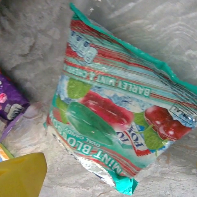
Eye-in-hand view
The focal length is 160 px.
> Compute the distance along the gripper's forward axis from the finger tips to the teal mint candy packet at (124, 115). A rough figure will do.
About 3 cm.
